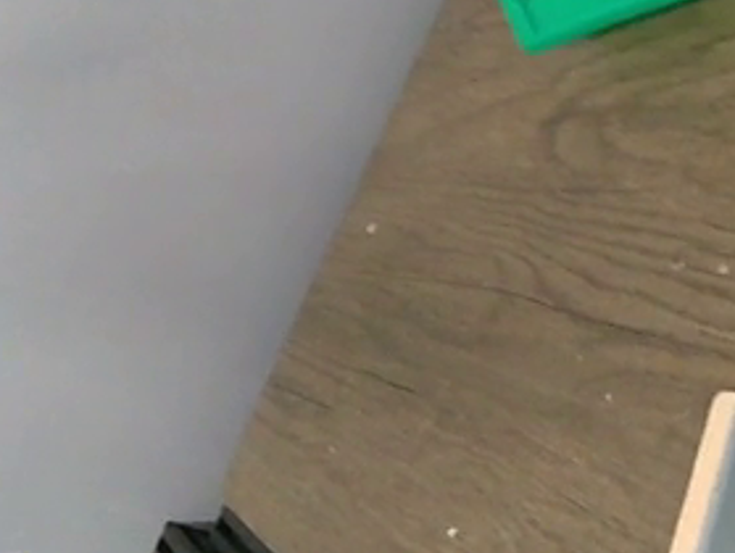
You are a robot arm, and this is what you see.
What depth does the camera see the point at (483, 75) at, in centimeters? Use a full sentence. The camera sees the point at (483, 75) at a depth of 64.6 cm.
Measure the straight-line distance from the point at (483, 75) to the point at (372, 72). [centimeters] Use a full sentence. The distance from the point at (483, 75) to the point at (372, 72) is 17.8 cm.
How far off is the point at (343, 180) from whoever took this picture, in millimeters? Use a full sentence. The depth of the point at (343, 180) is 808 mm.
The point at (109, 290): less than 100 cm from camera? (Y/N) Y
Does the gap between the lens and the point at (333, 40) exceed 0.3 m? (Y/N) Y
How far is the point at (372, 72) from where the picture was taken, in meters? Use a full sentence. The camera is separated from the point at (372, 72) by 0.807 m.
